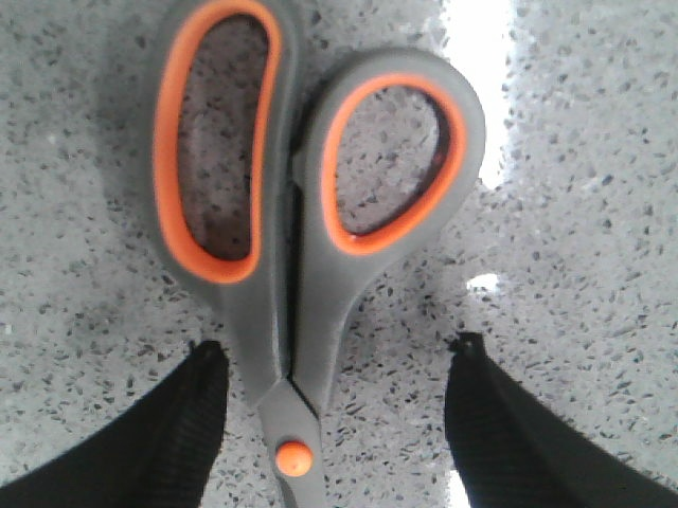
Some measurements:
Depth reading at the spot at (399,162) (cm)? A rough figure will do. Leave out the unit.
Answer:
13
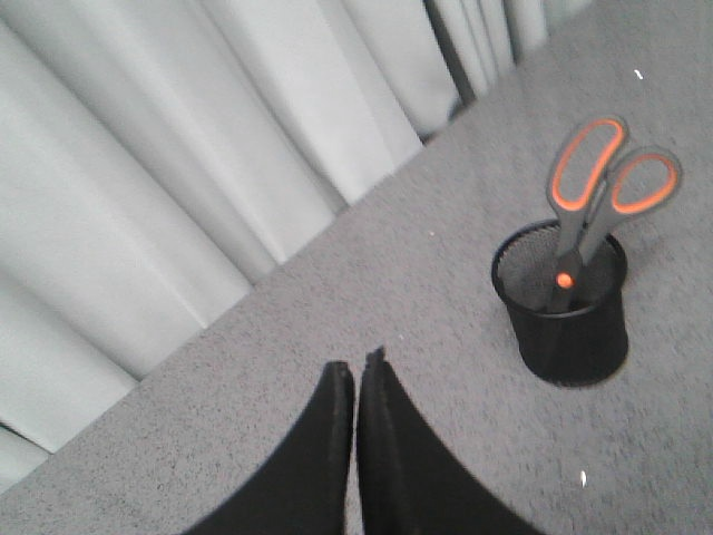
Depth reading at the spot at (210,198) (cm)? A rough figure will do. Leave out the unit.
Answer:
58
